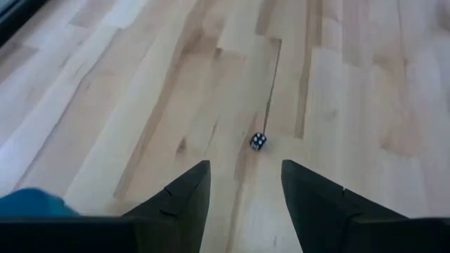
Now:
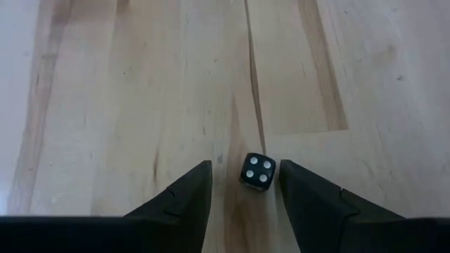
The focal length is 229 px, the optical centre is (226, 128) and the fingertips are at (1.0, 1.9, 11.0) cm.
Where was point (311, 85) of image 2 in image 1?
[293, 116]
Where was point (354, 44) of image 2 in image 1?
[319, 106]
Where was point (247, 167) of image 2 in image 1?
[254, 135]
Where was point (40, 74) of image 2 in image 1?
[171, 74]
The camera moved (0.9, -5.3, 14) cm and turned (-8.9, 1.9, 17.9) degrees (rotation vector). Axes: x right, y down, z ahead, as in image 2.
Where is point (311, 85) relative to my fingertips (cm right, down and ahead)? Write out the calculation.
Same point in image 1: (293, 116)
Lens distortion: small
With the camera's turn undone = (293, 116) rotated by (8.9, -1.9, -17.9) degrees = (274, 61)
Disparity in x = 274 − 311 = -37 px
Pixels from centre = 274 − 226 = 48 px
Depth = (focal length × move right − pixels from centre × move ahead) / disparity = (229 × 0.9 − 48 × 14) / (-37) = (206.1 − 672) / (-37) = -465.9 / (-37) = 12.6 cm
Right of the camera = (x − centre x) × depth / focal length = (311 − 226) × 12.6 / 229 = 4.7 cm
Down from the camera = (y − centre y) × depth / focal length = (85 − 128) × 12.6 / 229 = -2.4 cm
Offset = (right, down, depth) − fingertips = (4.7, -2.4, 12.6) − (1.0, 1.9, 11.0) = (3.7, -4.3, 1.6) cm
Between the fingers? no
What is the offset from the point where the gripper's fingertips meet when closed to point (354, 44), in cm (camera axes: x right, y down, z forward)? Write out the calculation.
Same point in image 1: (319, 106)
Lens distortion: small
With the camera's turn undone = (319, 106) rotated by (8.9, -1.9, -17.9) degrees = (297, 43)
Disparity in x = 297 − 354 = -57 px
Pixels from centre = 297 − 226 = 71 px
Depth = (focal length × move right − pixels from centre × move ahead) / disparity = (229 × 0.9 − 71 × 14) / (-57) = (206.1 − 994) / (-57) = -787.9 / (-57) = 13.8 cm
Right of the camera = (x − centre x) × depth / focal length = (354 − 226) × 13.8 / 229 = 7.7 cm
Down from the camera = (y − centre y) × depth / focal length = (44 − 128) × 13.8 / 229 = -5.1 cm
Offset = (right, down, depth) − fingertips = (7.7, -5.1, 13.8) − (1.0, 1.9, 11.0) = (6.7, -7.0, 2.8) cm
Between the fingers? no
